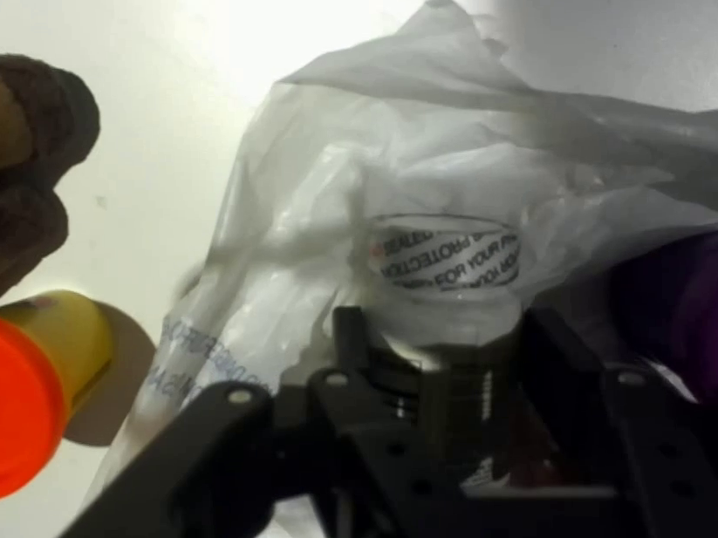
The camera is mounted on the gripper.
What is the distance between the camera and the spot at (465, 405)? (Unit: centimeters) Estimated at 15.7 cm.
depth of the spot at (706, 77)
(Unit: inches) I'd estimate 7.2 in.
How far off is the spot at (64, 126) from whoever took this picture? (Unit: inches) Its depth is about 7.3 in.
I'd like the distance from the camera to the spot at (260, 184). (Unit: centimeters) I'd say 16.4 cm.
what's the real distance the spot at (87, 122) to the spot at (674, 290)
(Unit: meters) Around 0.172 m, point to point.
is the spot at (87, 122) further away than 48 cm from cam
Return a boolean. false
